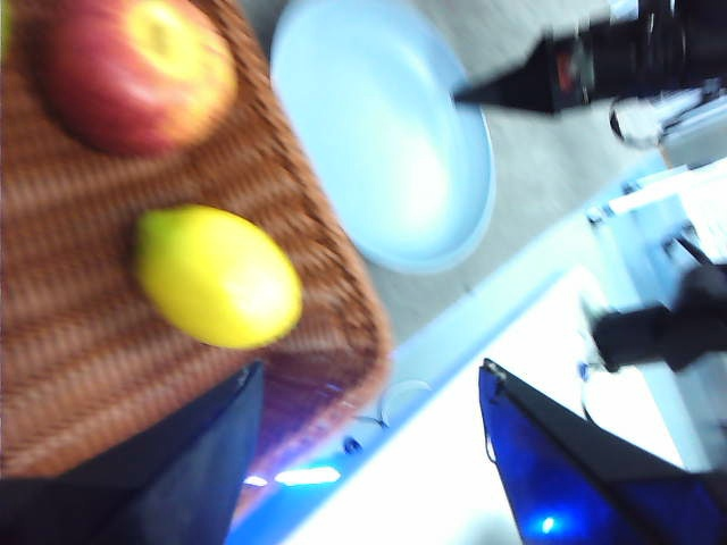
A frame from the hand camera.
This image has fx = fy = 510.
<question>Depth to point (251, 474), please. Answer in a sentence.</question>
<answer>The camera sees point (251, 474) at a depth of 81 millimetres.</answer>
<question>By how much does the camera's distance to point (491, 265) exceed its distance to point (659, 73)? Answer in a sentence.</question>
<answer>The camera's distance to point (491, 265) is greater than its distance to point (659, 73) by 138 millimetres.</answer>
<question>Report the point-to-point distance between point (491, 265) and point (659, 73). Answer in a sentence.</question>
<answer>Between point (491, 265) and point (659, 73), the distance is 194 millimetres.</answer>
